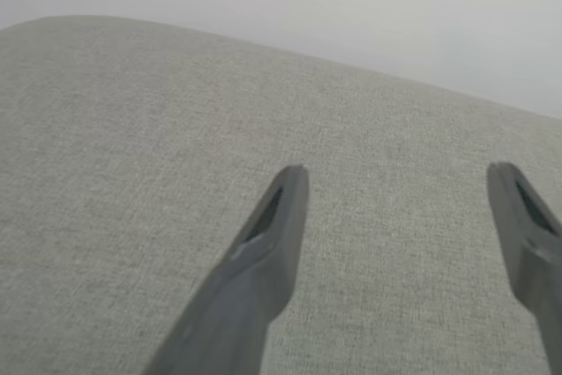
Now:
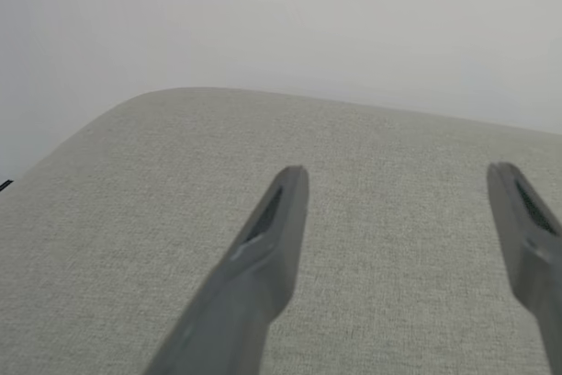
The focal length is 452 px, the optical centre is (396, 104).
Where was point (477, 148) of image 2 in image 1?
[440, 121]
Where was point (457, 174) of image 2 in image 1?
[410, 151]
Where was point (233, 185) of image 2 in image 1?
[111, 142]
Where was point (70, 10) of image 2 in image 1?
out of view
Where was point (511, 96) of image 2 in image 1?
[484, 64]
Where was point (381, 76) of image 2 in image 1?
[339, 28]
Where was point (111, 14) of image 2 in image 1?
out of view
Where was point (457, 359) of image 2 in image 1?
out of view
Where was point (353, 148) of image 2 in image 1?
[284, 107]
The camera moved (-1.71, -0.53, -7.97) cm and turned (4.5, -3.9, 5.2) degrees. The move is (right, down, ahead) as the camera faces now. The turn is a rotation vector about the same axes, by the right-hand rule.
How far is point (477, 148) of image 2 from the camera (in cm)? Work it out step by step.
Same point in image 1: (440, 121)
Lens distortion: small
Without the rotation = (440, 121) rotated by (-4.5, 3.9, -5.2) degrees = (475, 151)
Shift in y = 151 - 148 = 3 px, too small to triangulate
Depth: about 42.3 cm
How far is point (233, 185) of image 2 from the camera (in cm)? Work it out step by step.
Same point in image 1: (111, 142)
Lens distortion: small
Without the rotation = (111, 142) rotated by (-4.5, 3.9, -5.2) degrees = (155, 200)
Shift in x = 155 - 233 = -78 px
Pixels from centre = 155 - 396 = -241 px
Depth = (focal length * move right - pixels from centre * move ahead) / shift = (452 * (-1.71) - (-241) * (-7.97)) / (-78) = (-772.92 - 1920.77) / (-78) = -2693.69 / (-78) = 34.5 cm
